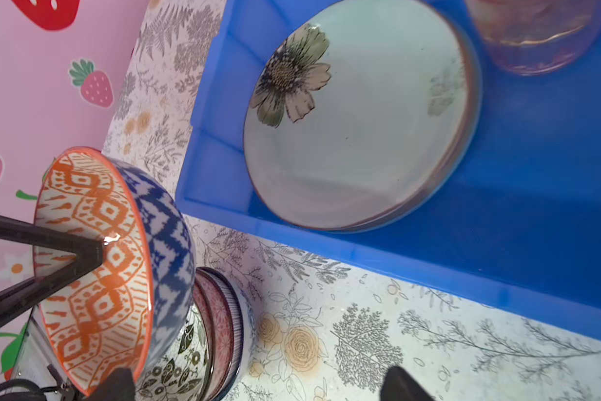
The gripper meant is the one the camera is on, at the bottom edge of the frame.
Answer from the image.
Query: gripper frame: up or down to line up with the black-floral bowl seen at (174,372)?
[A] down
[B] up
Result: A
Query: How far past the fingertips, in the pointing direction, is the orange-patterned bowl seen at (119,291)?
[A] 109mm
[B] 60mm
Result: A
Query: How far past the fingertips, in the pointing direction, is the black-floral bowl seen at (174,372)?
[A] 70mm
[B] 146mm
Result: B
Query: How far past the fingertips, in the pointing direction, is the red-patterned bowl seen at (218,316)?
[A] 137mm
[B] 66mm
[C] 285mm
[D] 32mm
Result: A
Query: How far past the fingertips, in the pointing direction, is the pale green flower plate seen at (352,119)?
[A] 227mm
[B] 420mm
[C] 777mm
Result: A
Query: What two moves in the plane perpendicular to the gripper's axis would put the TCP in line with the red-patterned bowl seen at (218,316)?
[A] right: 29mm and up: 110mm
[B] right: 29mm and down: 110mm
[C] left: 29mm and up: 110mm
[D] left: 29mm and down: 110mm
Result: D
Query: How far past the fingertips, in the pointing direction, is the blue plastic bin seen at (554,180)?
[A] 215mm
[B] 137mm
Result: B
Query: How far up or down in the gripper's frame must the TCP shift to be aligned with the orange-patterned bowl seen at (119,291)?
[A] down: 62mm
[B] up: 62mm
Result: A
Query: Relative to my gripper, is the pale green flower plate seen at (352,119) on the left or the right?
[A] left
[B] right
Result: B
